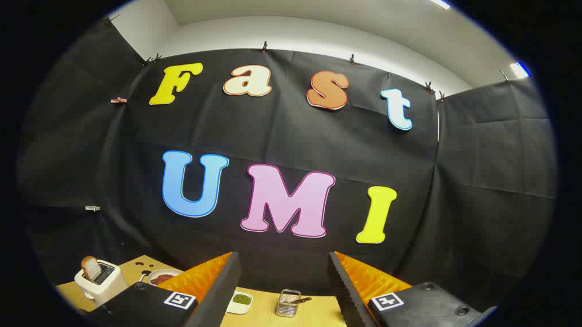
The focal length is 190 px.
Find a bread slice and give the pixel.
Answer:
(89, 266)

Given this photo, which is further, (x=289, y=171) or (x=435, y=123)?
(x=435, y=123)

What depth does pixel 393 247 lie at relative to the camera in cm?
69.1

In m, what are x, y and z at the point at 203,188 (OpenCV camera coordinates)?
(-0.359, 0.113, 0.707)

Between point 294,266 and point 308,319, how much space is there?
0.28 meters

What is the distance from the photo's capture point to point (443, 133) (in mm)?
767

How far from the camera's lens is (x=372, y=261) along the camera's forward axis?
26.67 inches

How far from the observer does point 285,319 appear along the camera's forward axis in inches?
16.48

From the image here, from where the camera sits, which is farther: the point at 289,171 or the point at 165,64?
the point at 165,64

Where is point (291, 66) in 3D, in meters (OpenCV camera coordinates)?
(0.002, -0.568, 0.830)

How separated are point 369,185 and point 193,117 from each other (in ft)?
2.79

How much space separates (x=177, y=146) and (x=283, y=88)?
22.14 inches

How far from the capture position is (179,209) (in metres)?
0.69

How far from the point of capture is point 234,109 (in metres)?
0.77

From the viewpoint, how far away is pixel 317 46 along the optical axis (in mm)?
907

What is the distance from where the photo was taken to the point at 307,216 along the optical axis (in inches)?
27.52

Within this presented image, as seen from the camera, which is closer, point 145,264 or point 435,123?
point 145,264

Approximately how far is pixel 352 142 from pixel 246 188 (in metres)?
0.49
